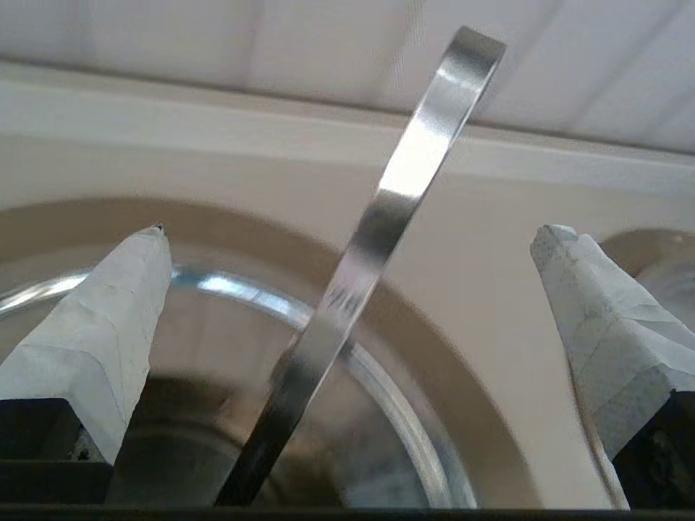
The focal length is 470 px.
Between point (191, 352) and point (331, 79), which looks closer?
point (191, 352)

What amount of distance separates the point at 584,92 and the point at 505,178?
0.251 feet

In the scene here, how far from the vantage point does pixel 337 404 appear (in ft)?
0.69

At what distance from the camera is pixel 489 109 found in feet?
1.10

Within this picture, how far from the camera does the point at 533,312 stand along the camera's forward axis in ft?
0.94

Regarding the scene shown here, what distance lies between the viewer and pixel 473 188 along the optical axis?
0.34 m

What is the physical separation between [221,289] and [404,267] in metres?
0.11

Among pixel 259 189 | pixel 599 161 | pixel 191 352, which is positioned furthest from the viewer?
pixel 599 161

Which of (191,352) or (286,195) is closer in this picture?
(191,352)

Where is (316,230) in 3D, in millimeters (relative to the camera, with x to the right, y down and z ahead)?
(-18, -17, 266)

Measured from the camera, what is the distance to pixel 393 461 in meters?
0.20

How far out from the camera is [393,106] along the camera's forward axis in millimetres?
311

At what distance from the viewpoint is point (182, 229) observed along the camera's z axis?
23.0 cm

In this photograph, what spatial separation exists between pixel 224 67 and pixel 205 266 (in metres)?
0.12

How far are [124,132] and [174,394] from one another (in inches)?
5.97

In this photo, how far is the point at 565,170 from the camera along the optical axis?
1.211 ft

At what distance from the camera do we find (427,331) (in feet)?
0.81

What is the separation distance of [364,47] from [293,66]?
0.04 meters

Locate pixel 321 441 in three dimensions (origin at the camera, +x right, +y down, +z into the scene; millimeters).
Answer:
(-12, 77, 199)

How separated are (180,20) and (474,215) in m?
0.21

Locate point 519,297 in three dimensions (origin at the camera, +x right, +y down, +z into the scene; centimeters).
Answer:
(10.3, 2.2, 29.1)

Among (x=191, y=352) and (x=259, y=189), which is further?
(x=259, y=189)

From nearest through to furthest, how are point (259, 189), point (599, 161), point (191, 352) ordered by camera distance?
point (191, 352)
point (259, 189)
point (599, 161)
